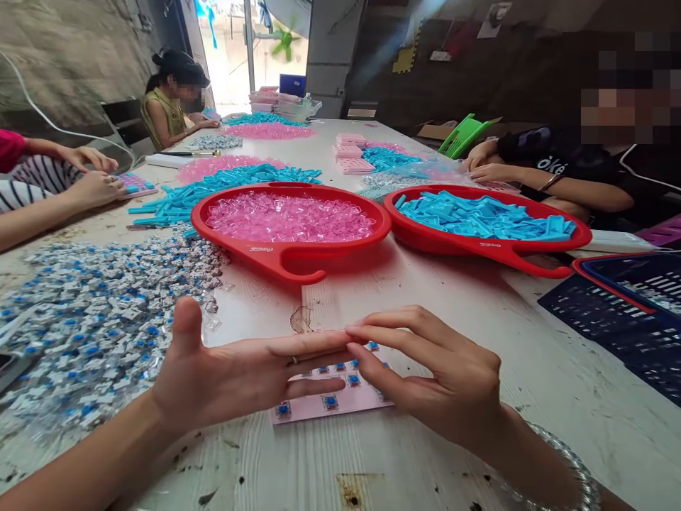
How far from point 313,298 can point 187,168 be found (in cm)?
69.6

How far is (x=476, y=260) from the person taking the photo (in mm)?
500

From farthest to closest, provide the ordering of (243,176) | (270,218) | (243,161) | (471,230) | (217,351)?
(243,161) > (243,176) > (471,230) > (270,218) > (217,351)

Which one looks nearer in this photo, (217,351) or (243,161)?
(217,351)

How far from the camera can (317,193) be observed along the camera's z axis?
458 mm

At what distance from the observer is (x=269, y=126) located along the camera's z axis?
3.746 ft

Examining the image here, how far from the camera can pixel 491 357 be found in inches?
6.13

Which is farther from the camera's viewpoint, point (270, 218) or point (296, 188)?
point (296, 188)

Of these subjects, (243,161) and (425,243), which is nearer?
(425,243)

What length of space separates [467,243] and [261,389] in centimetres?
35.8

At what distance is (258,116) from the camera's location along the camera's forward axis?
4.494ft

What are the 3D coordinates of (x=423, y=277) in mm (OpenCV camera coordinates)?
(140, 51, 430)

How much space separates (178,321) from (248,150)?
107.8 cm

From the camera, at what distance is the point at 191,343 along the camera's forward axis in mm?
134

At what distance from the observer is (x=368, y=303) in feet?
1.16

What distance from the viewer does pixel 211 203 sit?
13.78 inches

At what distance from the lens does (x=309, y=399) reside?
0.22 m

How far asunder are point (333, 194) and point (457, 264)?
301mm

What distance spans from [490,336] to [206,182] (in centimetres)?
67.0

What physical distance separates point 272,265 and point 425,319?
167 millimetres

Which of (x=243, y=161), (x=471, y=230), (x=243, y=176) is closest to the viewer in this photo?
(x=471, y=230)

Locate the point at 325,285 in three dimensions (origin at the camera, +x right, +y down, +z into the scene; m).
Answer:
(-0.027, 0.065, 0.365)

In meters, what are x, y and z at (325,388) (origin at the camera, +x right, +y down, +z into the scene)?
(-0.013, 0.144, 0.183)
